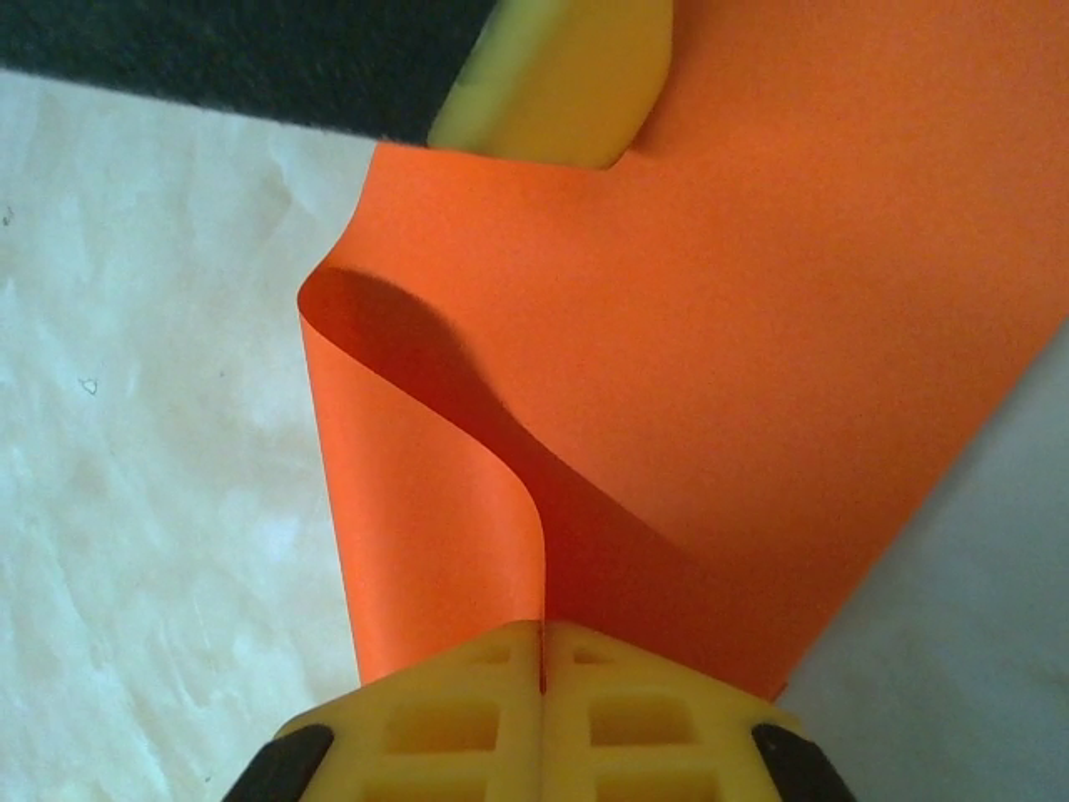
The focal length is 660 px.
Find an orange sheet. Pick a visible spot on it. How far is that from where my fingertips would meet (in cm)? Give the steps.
Where the fingertips would meet: at (539, 656), depth ≈ 9.3 cm
Orange sheet: at (643, 401), depth ≈ 9.1 cm
Ahead = object depth - fingertip depth = 9.1 - 9.3 = -0.2 cm
Right of the fingertips ≈ 1.4 cm
Down from the fingertips ≈ -3.6 cm
Distance = √(ahead² + right² + down²) = √((-0.2)² + 1.4² + (-3.6)²) = 3.9 cm
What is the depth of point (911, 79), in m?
0.075
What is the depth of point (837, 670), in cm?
8.2
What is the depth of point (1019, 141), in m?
0.070
